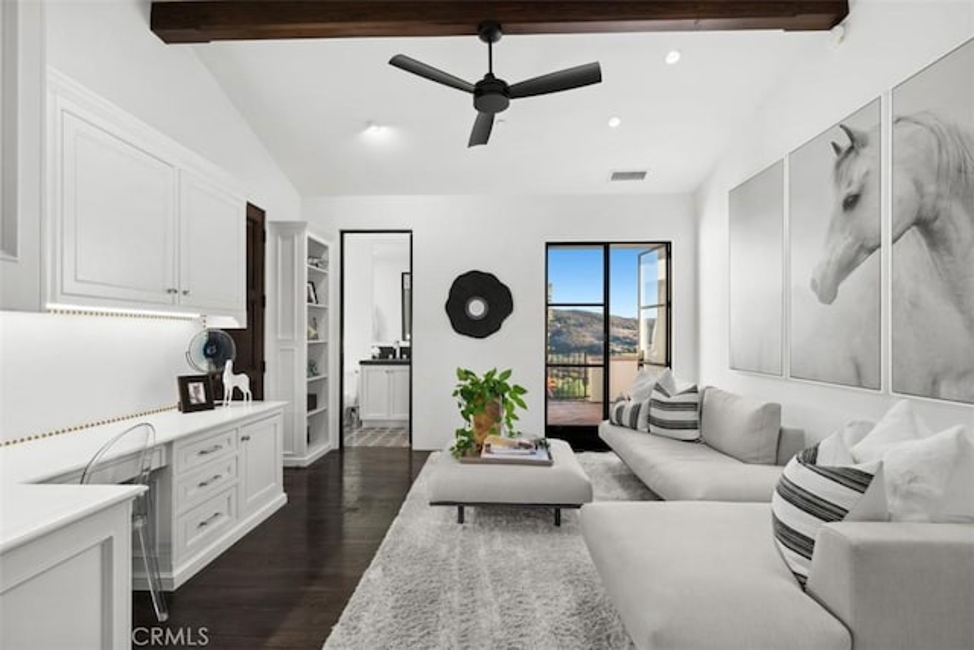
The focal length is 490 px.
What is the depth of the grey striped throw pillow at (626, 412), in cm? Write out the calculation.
Opposite edges: (609, 410), (640, 416)
Actual size ≈ 26.9 cm
Apparent size = √((640 - 609)² + (416 - 410)²) = 32 px
Distance = focal length × actual size / apparent size = 490 × 26.9 / 32 = 411.9 cm
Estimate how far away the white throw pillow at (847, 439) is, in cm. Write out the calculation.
Opposite edges: (817, 462), (872, 423)
Actual size ≈ 24.1 cm
Apparent size = √((872 - 817)² + (462 - 423)²) = 67 px
Distance = focal length × actual size / apparent size = 490 × 24.1 / 67 = 176.3 cm
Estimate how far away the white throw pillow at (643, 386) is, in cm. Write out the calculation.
Opposite edges: (651, 366), (634, 401)
Actual size ≈ 34.1 cm
Apparent size = √((651 - 634)² + (401 - 366)²) = 39 px
Distance = focal length × actual size / apparent size = 490 × 34.1 / 39 = 428.4 cm
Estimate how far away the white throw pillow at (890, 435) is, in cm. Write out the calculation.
Opposite edges: (851, 451), (920, 416)
Actual size ≈ 29.8 cm
Apparent size = √((920 - 851)² + (451 - 416)²) = 77 px
Distance = focal length × actual size / apparent size = 490 × 29.8 / 77 = 189.6 cm
